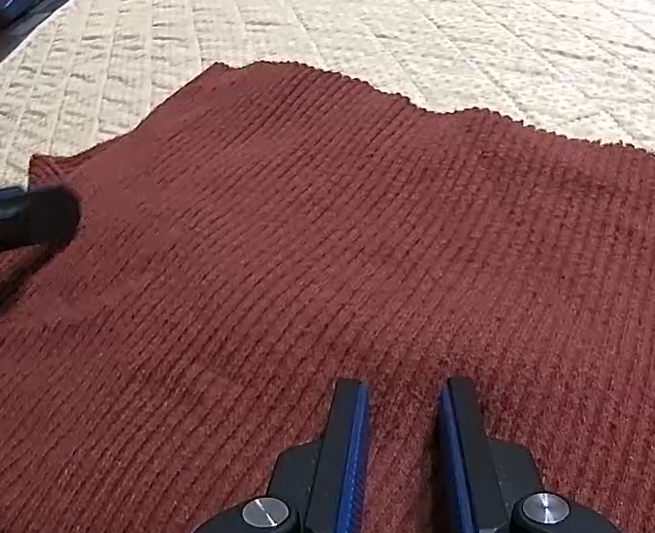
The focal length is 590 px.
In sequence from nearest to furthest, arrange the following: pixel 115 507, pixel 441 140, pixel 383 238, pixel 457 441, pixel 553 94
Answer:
pixel 457 441 → pixel 115 507 → pixel 383 238 → pixel 441 140 → pixel 553 94

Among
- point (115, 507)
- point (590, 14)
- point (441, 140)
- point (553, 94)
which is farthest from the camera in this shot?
point (590, 14)

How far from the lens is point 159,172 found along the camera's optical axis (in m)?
0.210

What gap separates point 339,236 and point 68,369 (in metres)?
0.087

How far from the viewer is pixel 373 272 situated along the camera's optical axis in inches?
6.13

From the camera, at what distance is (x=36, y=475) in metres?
0.129

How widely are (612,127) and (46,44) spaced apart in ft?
1.365

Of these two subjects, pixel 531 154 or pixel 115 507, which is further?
pixel 531 154

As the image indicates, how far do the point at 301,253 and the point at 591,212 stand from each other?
0.085 m

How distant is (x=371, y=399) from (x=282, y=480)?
0.042m

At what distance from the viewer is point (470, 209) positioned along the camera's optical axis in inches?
6.63

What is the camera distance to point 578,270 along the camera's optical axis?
0.144 metres

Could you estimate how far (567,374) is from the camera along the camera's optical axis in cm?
12.1

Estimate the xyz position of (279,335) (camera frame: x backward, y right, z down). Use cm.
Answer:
(-14.3, -1.2, 1.7)

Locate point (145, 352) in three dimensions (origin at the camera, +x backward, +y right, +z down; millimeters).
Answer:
(-148, -48, 22)

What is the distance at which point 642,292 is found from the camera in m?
0.134

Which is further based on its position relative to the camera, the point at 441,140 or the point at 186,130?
the point at 186,130

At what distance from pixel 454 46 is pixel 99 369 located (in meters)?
0.210

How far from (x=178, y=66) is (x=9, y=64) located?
209mm

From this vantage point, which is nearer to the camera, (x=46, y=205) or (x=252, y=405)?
(x=252, y=405)

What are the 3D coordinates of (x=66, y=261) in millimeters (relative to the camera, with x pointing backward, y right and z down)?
(-185, -89, -1)

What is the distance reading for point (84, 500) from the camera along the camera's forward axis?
0.122 metres

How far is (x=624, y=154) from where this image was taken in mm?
170
